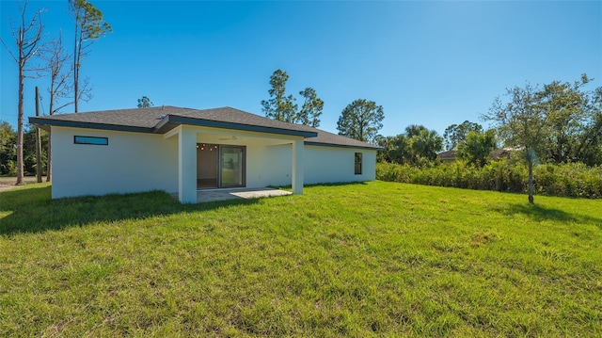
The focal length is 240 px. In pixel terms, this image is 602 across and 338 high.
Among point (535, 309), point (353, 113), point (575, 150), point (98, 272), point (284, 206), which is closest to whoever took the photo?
point (535, 309)

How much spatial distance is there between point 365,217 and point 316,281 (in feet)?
11.1

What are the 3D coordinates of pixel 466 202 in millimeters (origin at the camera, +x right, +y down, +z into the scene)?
(5954, 1221, 8562)

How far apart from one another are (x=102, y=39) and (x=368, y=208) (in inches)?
879

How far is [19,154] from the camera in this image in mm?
14797

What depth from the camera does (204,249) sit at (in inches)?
160

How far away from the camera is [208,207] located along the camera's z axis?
22.2 ft

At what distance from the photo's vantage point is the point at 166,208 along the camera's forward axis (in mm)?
6480

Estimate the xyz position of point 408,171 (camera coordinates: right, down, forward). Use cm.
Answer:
(757, 20, 1669)

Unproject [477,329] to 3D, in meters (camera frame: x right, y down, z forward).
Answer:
(1.75, 1.59, 2.36)

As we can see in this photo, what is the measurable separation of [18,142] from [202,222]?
18118 millimetres

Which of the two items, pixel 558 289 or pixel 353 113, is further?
pixel 353 113

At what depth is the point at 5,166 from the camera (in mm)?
24484

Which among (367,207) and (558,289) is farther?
(367,207)

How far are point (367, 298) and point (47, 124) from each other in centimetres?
1019

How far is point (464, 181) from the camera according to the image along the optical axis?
44.3ft

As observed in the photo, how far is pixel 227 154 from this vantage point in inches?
442

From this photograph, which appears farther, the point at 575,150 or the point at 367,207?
the point at 575,150

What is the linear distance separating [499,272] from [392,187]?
9.41 metres

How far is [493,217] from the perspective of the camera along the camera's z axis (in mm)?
6598

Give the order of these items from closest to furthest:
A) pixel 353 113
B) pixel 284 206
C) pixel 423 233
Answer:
pixel 423 233
pixel 284 206
pixel 353 113

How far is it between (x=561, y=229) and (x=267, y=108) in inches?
1067

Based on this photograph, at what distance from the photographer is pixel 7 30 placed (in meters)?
14.4
